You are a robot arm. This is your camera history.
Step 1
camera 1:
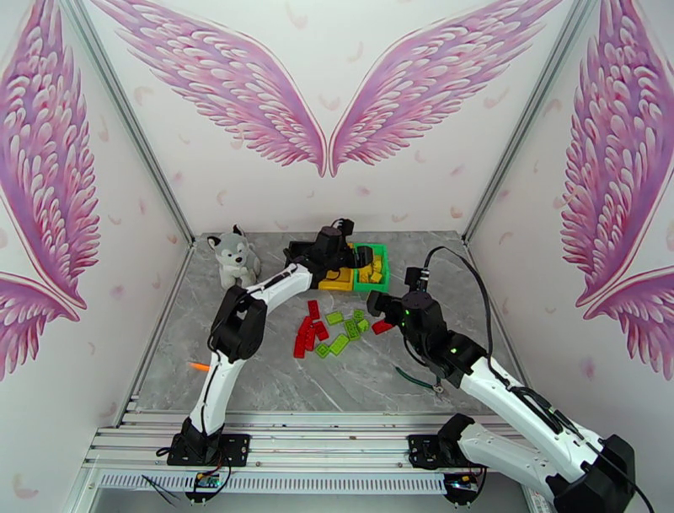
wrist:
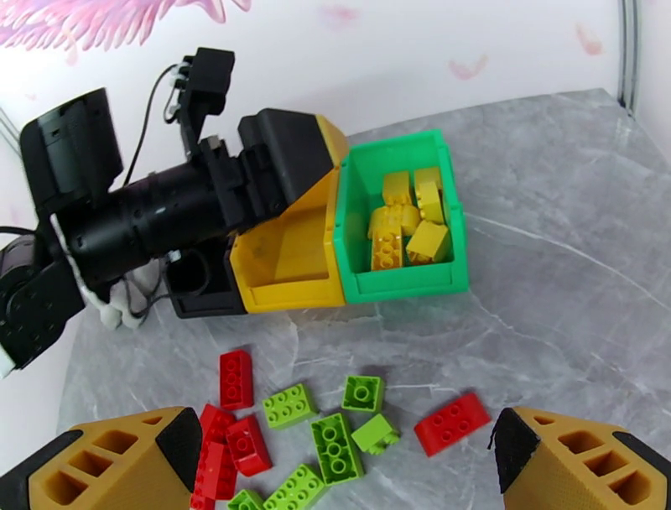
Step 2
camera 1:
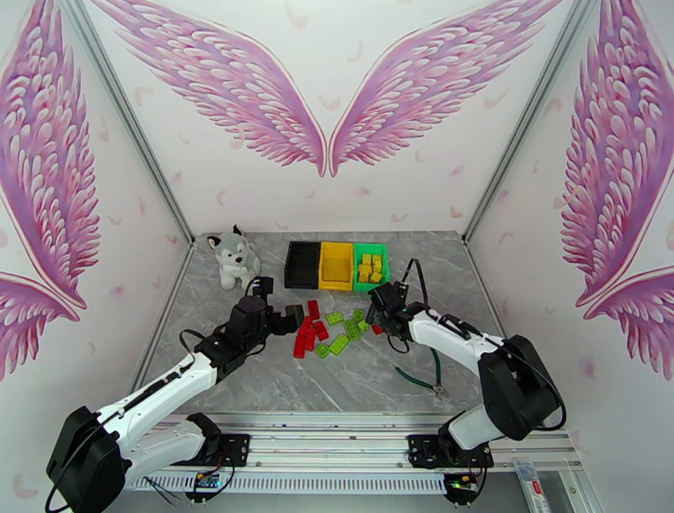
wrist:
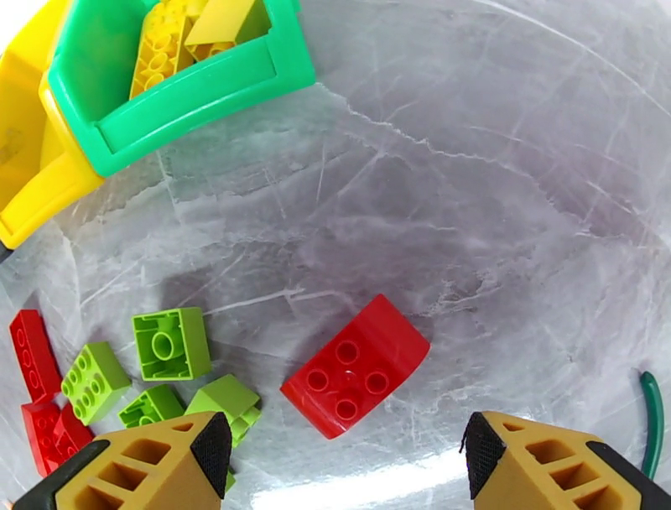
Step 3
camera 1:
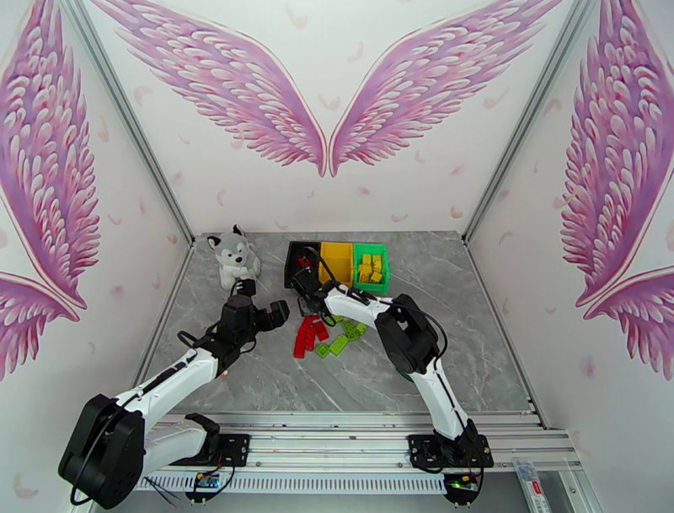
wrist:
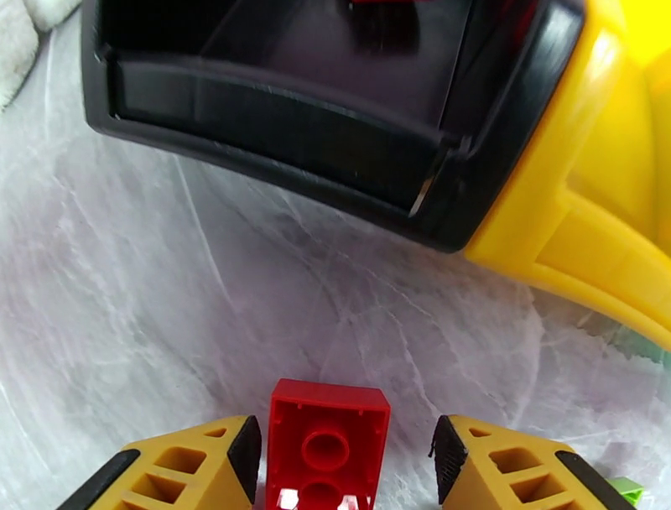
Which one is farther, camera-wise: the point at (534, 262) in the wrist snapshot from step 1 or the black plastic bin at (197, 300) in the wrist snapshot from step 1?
The black plastic bin at (197, 300) in the wrist snapshot from step 1 is further away.
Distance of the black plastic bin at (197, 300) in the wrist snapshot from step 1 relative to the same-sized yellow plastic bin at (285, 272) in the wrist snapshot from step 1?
It's about 119 millimetres.
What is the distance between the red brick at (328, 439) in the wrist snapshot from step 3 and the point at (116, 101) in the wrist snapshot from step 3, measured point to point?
I'd say 114 millimetres.
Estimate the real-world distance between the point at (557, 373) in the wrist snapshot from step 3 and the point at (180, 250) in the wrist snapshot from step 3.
It comes to 145 millimetres.
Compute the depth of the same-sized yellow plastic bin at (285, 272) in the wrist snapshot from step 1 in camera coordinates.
Roughly 437 millimetres from the viewpoint.
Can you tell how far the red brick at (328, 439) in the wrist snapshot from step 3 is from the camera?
It's roughly 88 millimetres from the lens.
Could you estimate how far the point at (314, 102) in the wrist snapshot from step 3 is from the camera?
Its depth is about 70 millimetres.
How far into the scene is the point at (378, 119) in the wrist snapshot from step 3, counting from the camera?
I'd estimate 70 millimetres.
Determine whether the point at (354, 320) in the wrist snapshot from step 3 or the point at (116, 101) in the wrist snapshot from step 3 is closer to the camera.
The nearer one is the point at (116, 101) in the wrist snapshot from step 3.
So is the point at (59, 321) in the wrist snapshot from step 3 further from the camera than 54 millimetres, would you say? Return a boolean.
True
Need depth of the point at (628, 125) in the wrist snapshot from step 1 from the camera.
About 369 millimetres from the camera.
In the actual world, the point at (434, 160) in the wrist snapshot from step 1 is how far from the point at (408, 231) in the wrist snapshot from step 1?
~93 millimetres
